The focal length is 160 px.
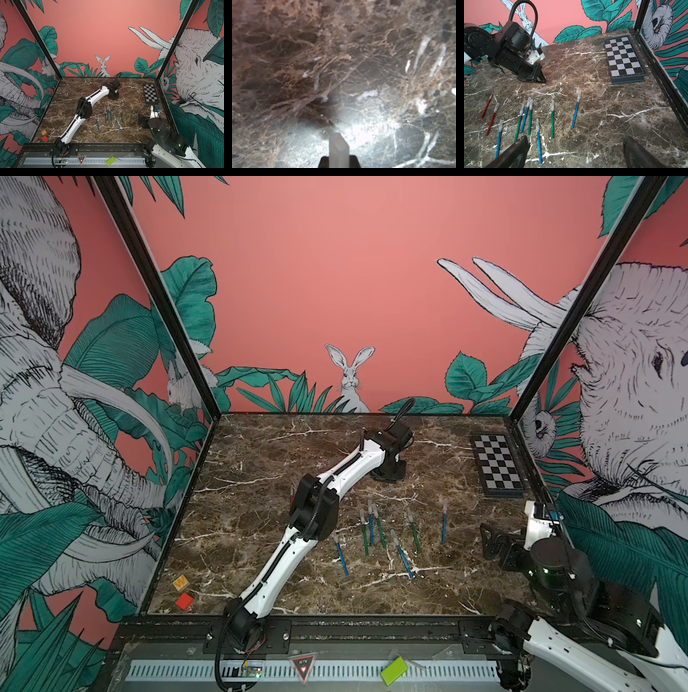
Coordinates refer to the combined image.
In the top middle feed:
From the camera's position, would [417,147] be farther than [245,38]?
Yes

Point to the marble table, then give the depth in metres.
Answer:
[264,60], 0.095 metres

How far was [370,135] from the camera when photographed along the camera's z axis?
0.414 ft

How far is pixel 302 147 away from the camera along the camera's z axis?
0.116 m

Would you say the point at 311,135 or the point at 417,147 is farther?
the point at 417,147

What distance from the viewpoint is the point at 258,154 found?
111mm

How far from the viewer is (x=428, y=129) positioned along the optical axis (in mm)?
137

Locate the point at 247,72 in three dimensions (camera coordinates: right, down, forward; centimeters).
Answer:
(-5.9, -0.7, 9.5)

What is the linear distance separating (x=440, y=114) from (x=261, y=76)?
0.140 m

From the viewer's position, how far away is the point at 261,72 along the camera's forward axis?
0.097 m

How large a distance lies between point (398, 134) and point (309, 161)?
0.239ft

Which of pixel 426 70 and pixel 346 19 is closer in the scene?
pixel 346 19

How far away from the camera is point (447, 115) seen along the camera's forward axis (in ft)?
0.451

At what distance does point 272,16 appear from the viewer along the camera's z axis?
0.089 meters

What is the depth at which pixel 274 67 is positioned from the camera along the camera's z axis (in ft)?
0.319

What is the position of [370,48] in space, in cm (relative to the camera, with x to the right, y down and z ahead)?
(1.8, -2.3, 10.7)

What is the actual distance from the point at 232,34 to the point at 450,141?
18.4cm

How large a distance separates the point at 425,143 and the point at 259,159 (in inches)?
5.19
